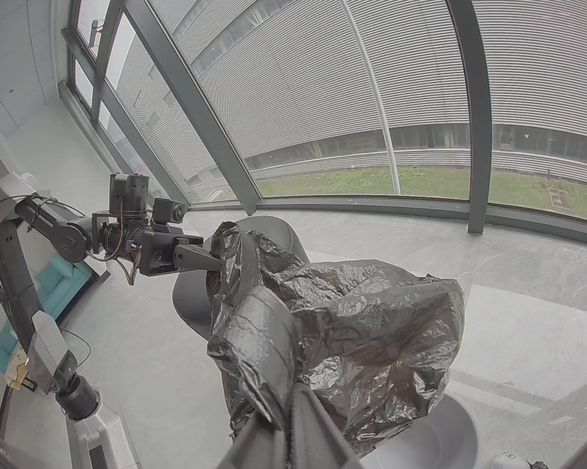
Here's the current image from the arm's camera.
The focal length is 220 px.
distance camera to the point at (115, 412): 66.4 cm
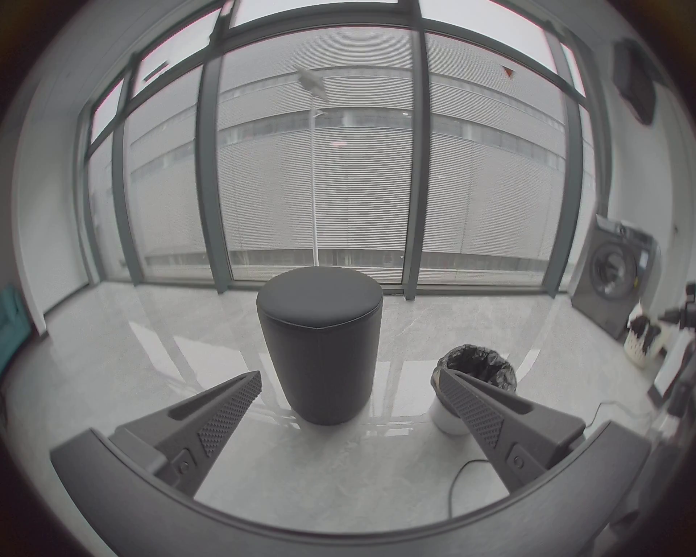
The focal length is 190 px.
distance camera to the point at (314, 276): 51.8 cm
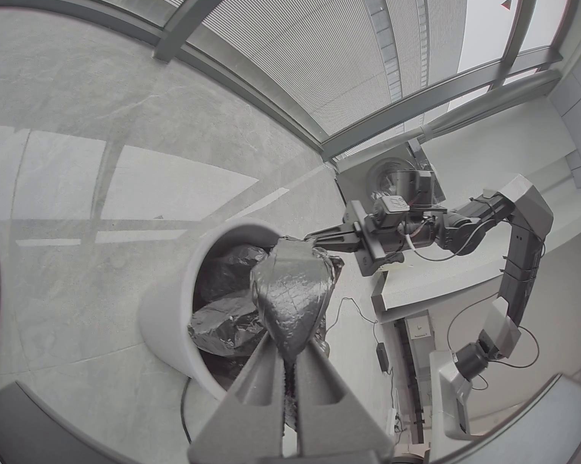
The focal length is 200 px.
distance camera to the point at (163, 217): 36.6 cm
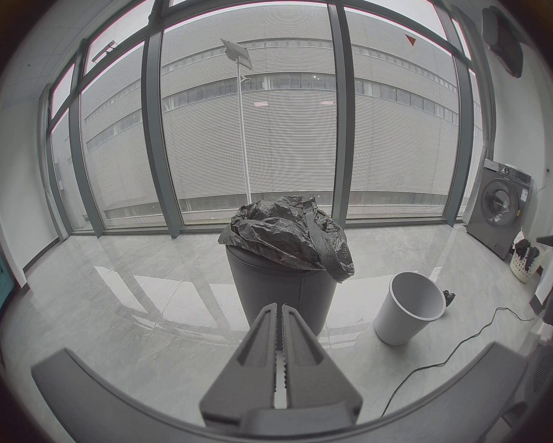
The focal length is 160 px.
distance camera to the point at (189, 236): 35.6 cm
